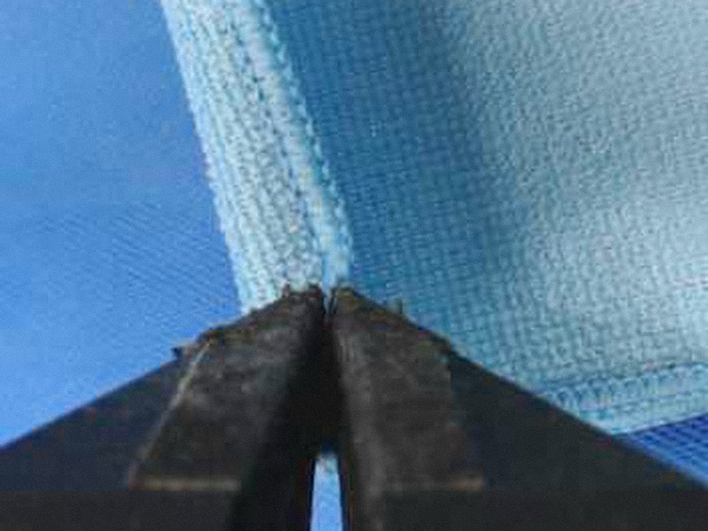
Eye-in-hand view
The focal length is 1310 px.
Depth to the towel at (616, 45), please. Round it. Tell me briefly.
0.18 meters.
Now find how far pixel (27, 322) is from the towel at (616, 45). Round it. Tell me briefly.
It comes to 0.10 meters.
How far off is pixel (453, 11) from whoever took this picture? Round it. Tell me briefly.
Maybe 0.19 meters.
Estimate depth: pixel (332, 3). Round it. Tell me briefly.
Depth: 0.19 meters.
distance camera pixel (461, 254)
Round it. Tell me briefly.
It's 0.18 meters away.
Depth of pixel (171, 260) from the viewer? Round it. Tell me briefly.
Close to 0.20 meters.
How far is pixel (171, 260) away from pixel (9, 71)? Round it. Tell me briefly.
That's roughly 0.04 meters.
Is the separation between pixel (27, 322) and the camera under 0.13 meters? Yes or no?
no
